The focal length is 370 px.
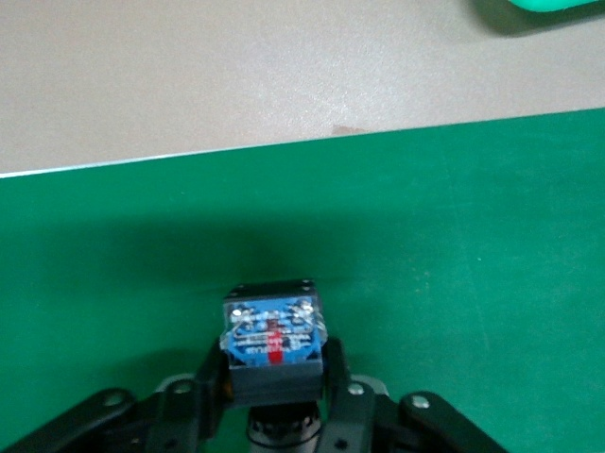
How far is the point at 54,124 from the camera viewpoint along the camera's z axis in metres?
0.205

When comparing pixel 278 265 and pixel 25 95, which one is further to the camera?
pixel 25 95

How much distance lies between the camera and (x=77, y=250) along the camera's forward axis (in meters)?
0.142

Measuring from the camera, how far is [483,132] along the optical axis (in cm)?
13.9

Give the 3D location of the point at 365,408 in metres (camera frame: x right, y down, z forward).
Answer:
(0.018, 0.053, 0.106)

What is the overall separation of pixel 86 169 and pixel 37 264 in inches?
1.70

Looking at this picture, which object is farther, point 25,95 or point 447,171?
point 25,95

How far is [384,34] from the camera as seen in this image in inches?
7.91

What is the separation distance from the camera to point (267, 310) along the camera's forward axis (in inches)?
5.13

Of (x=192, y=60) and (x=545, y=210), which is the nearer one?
(x=545, y=210)

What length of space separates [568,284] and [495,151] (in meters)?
0.064

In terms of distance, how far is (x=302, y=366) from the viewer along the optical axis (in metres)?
0.128

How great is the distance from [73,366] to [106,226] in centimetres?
6.1

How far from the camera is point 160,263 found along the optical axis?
143 mm

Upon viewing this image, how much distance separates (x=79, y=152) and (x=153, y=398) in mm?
157

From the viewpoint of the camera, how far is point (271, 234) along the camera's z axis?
14.3 cm

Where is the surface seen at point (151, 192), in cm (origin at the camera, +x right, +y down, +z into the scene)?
(-5.9, -1.4, 13.9)

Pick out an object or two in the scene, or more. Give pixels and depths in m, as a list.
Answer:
- button (271, 340): 0.129 m
